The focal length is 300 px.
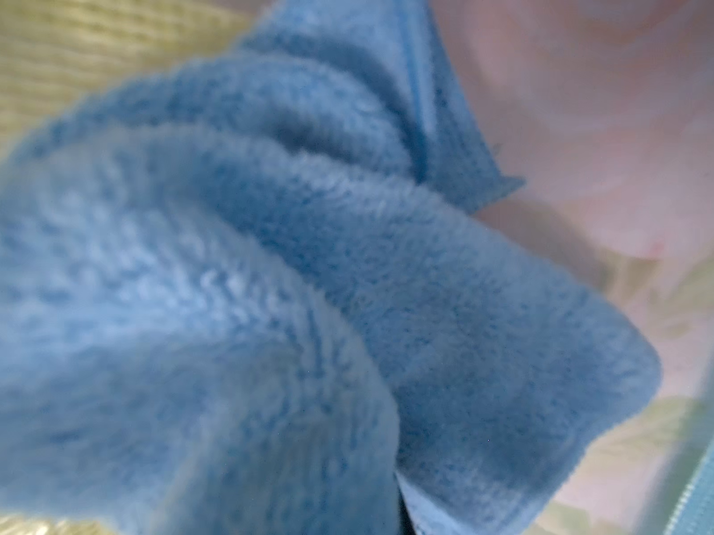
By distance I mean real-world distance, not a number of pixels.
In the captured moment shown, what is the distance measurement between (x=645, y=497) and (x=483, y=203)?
134 millimetres

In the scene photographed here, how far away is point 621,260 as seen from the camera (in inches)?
3.91

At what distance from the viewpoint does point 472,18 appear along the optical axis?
8.1 cm

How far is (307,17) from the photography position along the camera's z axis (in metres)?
0.059

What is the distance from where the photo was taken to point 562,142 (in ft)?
0.297

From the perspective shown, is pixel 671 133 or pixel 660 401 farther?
pixel 660 401

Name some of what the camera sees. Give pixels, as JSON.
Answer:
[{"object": "cloth", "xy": [246, 301]}, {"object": "yellow bag", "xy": [14, 70]}]

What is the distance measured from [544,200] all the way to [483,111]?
0.104 ft

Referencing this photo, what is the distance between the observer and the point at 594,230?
3.82 inches

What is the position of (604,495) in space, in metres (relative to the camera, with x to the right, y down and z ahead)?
(0.099, 0.085, 0.121)

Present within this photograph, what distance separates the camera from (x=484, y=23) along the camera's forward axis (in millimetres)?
82

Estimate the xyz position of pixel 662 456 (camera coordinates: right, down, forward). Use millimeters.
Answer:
(117, 68, 117)

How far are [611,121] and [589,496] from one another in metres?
0.131

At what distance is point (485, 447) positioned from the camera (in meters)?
0.091

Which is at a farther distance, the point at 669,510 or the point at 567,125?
the point at 669,510

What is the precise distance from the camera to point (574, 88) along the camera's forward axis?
87 mm

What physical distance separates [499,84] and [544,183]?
0.031 m

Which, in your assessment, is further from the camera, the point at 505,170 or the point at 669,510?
the point at 669,510
